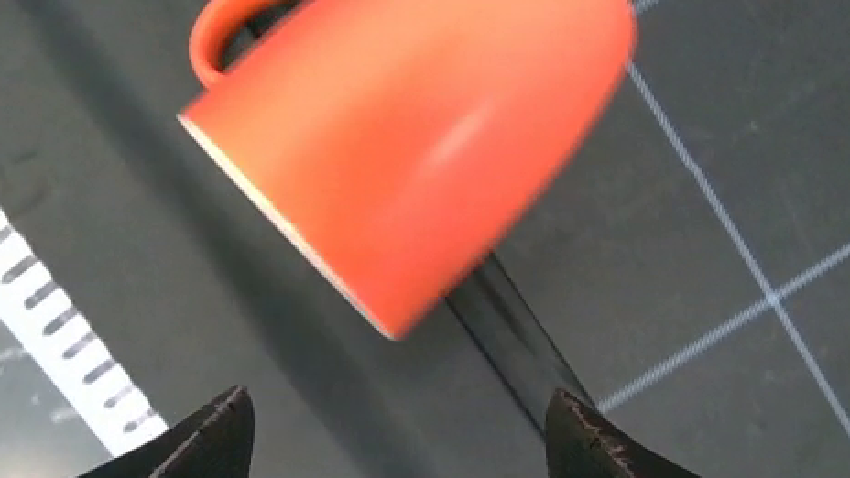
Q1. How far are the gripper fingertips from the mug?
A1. roughly 69 mm

